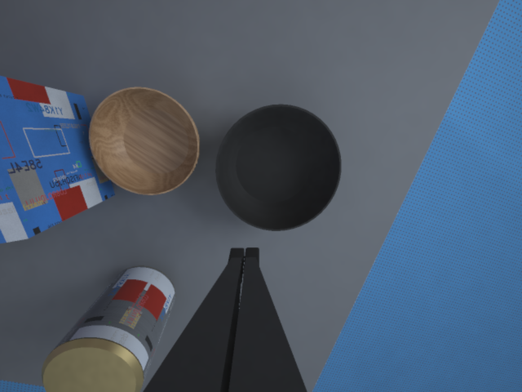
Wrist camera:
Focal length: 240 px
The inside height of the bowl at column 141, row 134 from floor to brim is 31 mm.
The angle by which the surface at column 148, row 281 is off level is 90 deg.
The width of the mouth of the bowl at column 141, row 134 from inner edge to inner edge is 90 mm.
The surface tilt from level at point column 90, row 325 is 90 deg.
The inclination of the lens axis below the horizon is 75 deg.
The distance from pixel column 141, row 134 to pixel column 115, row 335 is 176 mm.
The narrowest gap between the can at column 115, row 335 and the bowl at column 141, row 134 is 94 mm.
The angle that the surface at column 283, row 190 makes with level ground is 0 deg.
